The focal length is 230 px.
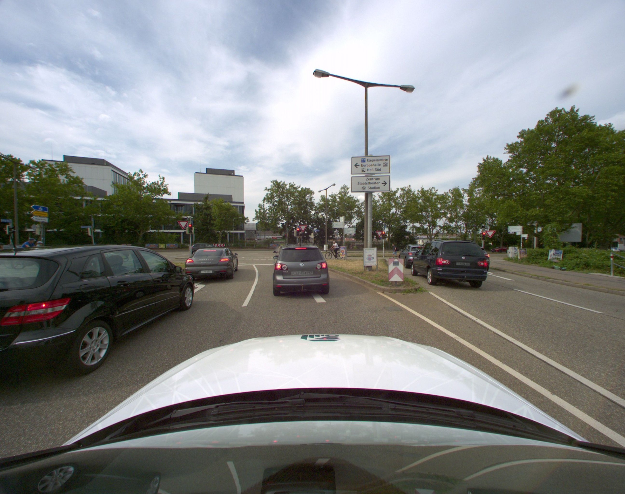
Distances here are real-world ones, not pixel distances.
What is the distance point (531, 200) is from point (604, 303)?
123ft

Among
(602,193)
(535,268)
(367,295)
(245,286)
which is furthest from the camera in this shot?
(602,193)

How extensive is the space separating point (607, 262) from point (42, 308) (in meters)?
23.1

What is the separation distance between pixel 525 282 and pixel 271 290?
35.9 feet

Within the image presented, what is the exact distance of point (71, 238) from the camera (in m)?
35.4

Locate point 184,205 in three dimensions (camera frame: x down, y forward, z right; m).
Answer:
(-9.80, 57.74, -32.60)

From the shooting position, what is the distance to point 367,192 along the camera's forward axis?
11521 mm

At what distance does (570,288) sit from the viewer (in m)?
9.05

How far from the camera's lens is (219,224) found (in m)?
40.7

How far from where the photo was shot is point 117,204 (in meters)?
34.1

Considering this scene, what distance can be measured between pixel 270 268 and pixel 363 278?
737 centimetres

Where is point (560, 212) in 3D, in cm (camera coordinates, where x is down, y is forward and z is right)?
(-456, 3242, 3373)

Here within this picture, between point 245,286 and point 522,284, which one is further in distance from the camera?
point 522,284

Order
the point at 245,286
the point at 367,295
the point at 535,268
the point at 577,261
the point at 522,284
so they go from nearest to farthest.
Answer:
the point at 367,295 → the point at 245,286 → the point at 522,284 → the point at 577,261 → the point at 535,268

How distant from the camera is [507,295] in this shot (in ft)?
23.4

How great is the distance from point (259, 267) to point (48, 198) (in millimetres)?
36345

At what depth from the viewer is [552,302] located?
639 cm

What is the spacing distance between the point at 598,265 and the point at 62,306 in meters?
22.5

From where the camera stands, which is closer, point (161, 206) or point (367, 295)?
point (367, 295)

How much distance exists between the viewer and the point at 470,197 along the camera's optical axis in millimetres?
61776

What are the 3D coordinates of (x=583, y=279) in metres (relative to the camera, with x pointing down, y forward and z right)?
(1.52, 10.52, 11.98)

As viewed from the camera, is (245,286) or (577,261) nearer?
(245,286)

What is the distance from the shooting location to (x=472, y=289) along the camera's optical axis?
800cm
